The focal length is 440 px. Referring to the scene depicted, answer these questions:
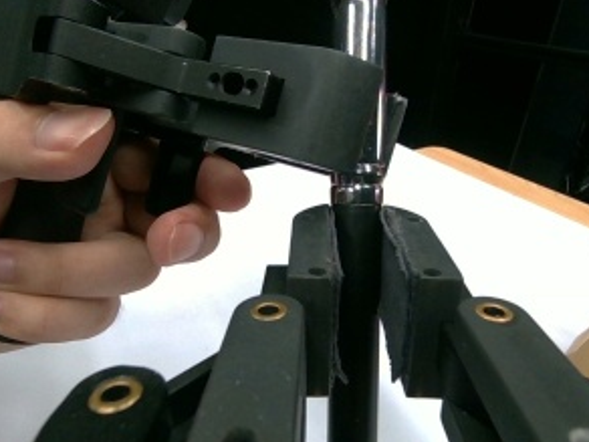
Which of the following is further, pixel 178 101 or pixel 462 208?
pixel 462 208

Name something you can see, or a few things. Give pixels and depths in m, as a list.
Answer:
- black handle (356, 319): 0.092 m

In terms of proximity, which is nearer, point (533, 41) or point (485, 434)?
point (485, 434)

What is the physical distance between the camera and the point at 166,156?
0.472 feet

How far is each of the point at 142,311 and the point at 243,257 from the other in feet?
0.29

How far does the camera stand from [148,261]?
0.15 m

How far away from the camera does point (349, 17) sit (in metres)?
0.09

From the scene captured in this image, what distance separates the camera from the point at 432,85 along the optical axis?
1.44 meters

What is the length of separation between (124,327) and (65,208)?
0.536ft

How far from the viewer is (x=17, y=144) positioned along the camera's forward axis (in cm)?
10.6

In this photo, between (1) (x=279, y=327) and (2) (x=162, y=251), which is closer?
(1) (x=279, y=327)

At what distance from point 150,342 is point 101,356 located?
0.091ft

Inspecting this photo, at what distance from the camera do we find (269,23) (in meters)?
0.95

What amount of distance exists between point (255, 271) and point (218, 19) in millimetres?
711

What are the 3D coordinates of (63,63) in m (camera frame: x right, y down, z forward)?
(-0.050, -0.034, 0.099)

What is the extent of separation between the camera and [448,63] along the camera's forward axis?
141.0 centimetres

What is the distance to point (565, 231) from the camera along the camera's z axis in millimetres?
393

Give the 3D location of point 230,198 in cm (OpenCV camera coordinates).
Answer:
(-2.0, -0.7, 14.4)
